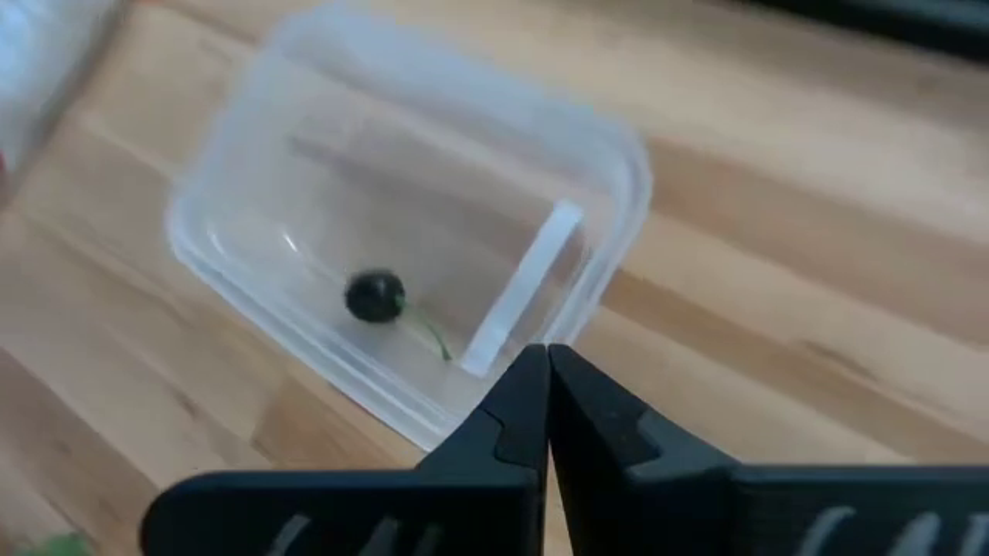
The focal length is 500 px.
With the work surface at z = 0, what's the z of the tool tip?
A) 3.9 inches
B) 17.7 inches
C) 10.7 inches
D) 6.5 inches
A) 3.9 inches

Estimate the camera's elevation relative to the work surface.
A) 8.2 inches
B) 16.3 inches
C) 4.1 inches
A) 8.2 inches

